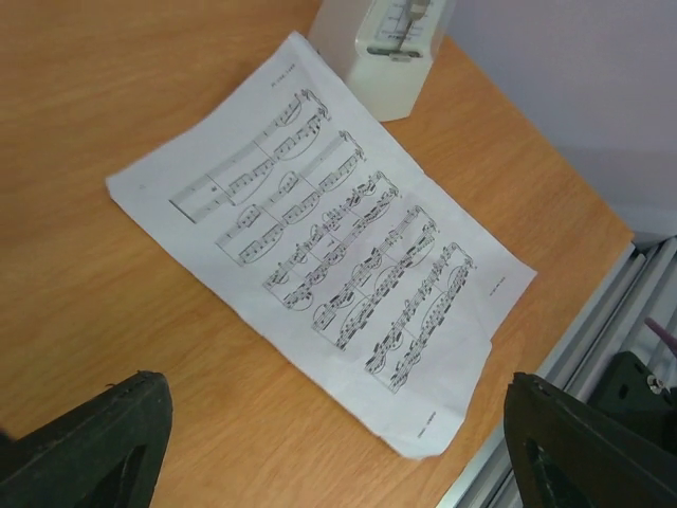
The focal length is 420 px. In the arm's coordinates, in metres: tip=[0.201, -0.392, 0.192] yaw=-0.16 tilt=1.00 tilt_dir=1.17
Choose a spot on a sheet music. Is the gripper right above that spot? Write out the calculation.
Sheet music: at (288, 200)
Spot straight below the gripper: (229, 444)
Gap right in the image ≈ 0.021 m
Gap up in the image ≈ 0.178 m
Image right, in the arm's axes = (cos(yaw), sin(yaw)) = (cos(-0.16), sin(-0.16)) = (0.987, -0.159)
Image up, in the arm's axes = (-sin(yaw), cos(yaw)) = (0.159, 0.987)
Move = gap right · image right + gap up · image up = 0.021 · (0.987, -0.159) + 0.178 · (0.159, 0.987) = (0.049, 0.172) m
Target = tip + move = (0.201, -0.392) + (0.049, 0.172) = (0.250, -0.220) m
Length of the move = √(0.049² + 0.172²) = 0.179 m
Lined up (within 0.02 m)? 0.179 ≥ 0.02, so no
